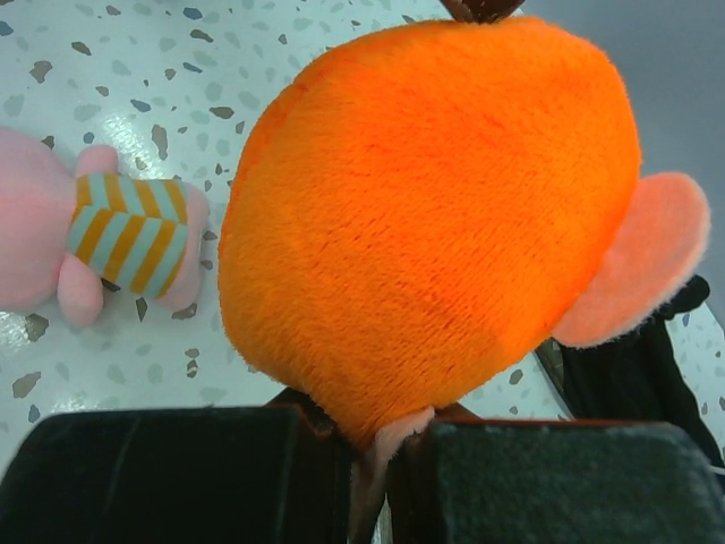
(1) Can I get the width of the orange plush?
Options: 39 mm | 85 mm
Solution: 85 mm
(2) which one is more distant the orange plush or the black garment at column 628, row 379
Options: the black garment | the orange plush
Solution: the black garment
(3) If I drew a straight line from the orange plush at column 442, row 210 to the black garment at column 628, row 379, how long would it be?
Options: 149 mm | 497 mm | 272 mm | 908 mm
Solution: 497 mm
